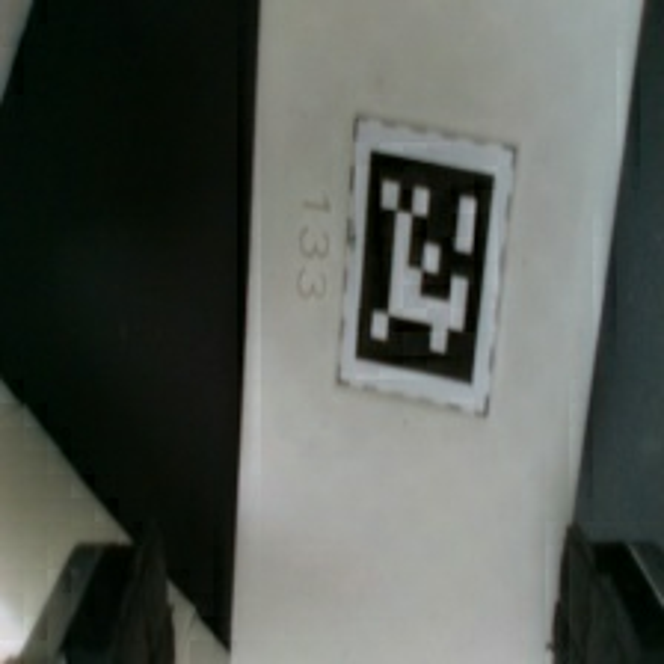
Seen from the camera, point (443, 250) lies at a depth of 8 cm.
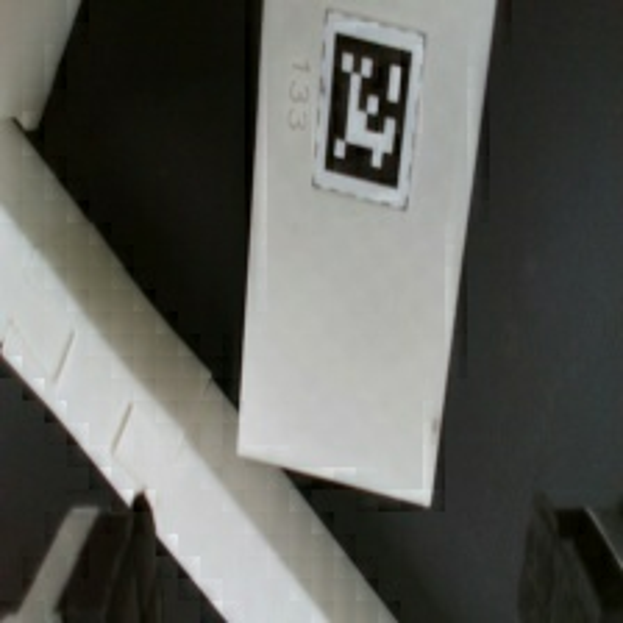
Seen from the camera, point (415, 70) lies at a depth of 11 cm.
